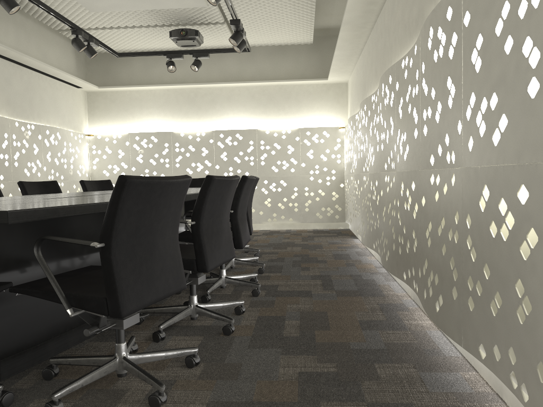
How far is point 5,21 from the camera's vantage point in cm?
490

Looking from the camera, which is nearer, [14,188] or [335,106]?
[14,188]

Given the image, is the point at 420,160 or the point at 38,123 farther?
the point at 38,123

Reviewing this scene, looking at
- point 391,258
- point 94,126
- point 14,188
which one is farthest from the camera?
point 94,126

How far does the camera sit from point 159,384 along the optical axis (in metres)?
1.52

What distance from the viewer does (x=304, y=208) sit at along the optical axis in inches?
255

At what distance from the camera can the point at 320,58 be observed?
6487 mm

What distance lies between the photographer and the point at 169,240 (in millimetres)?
1750

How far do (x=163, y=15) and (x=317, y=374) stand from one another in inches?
172

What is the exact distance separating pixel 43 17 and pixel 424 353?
16.6ft

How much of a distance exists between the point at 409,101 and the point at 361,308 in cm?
115

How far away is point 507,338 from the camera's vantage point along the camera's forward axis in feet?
4.42

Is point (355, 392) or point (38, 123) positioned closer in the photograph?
point (355, 392)

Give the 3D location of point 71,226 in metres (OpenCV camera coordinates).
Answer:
(-0.90, 0.10, 2.11)

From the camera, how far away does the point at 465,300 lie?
1.67 m

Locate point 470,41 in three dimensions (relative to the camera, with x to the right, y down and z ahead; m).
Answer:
(0.67, -0.54, 1.57)

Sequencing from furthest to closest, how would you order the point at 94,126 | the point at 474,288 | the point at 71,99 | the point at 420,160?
the point at 94,126 → the point at 71,99 → the point at 420,160 → the point at 474,288

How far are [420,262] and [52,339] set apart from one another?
171 centimetres

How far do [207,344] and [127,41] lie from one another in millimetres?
4911

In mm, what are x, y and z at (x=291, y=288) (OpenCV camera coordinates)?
(133, 564, 3138)

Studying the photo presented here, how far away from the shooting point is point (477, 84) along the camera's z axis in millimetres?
1502

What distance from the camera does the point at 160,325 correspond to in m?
2.14

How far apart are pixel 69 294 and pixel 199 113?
537cm
